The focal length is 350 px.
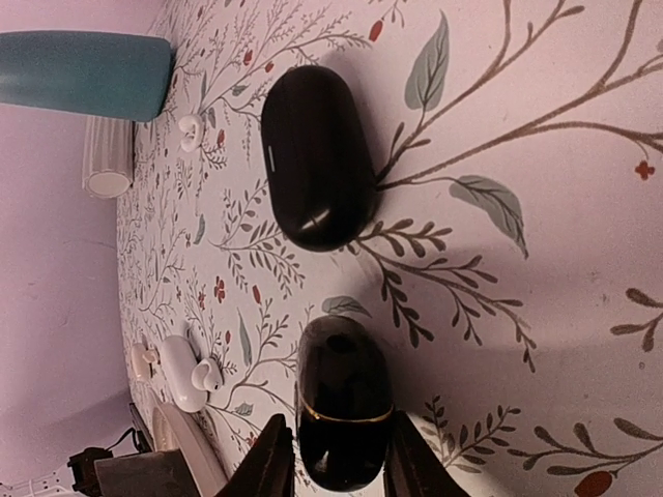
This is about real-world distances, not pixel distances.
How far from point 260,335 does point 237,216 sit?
0.06 meters

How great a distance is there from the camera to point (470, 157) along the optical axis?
3.38 inches

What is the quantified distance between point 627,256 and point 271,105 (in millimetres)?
115

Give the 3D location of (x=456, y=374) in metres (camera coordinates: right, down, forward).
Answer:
(0.034, 0.035, 0.089)

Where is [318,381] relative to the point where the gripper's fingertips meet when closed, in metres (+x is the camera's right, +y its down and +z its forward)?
(-0.005, -0.018, -0.008)

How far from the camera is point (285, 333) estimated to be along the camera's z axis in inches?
6.01

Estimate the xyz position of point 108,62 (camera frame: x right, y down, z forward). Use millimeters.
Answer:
(-219, -180, 265)

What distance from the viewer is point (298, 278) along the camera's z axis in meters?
0.14

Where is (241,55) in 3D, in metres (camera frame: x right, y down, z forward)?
(-0.055, -0.116, 0.187)

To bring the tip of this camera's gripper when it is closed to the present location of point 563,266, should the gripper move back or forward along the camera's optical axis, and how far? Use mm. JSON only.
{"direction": "back", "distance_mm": 25}

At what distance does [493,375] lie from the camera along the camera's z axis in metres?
0.08

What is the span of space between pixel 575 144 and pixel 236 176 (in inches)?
6.47

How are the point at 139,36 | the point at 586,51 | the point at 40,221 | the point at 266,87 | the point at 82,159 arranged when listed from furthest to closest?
the point at 82,159
the point at 40,221
the point at 139,36
the point at 266,87
the point at 586,51

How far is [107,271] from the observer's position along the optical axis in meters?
0.67

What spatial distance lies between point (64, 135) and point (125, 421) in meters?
0.68

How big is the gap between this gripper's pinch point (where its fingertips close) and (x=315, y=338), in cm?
2.8

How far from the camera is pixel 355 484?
82 millimetres

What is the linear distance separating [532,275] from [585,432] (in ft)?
0.14

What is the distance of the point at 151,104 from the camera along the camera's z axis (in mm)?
316

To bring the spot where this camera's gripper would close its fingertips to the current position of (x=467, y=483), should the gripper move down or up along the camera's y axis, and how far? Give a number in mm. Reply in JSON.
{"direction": "down", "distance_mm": 18}

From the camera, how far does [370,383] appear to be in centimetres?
8.6

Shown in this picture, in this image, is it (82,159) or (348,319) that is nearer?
(348,319)

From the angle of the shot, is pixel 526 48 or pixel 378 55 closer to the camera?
pixel 526 48

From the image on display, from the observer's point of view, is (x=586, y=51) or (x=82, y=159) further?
(x=82, y=159)

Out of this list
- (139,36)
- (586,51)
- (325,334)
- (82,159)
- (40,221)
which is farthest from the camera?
(82,159)

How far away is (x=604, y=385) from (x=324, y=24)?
15.8 cm

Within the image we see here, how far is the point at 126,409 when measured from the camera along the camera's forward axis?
67.7cm
